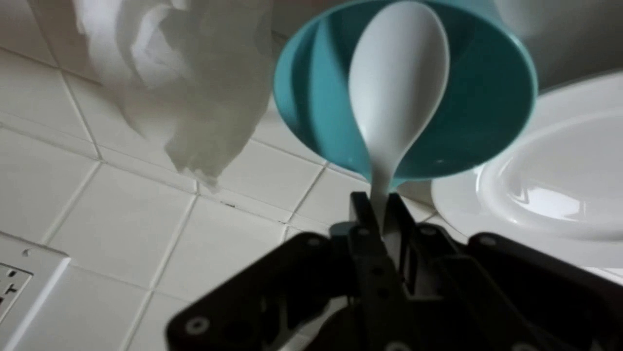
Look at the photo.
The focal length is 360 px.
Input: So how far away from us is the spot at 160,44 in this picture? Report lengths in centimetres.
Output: 18.9 cm
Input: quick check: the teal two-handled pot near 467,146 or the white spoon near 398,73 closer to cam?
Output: the white spoon
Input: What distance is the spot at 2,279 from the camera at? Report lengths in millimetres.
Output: 325 mm
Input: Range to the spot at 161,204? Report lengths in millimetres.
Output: 396 mm
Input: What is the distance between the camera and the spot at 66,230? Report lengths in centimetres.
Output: 35.7 cm
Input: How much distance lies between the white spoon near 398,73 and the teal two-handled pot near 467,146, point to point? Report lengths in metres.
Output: 0.054 m
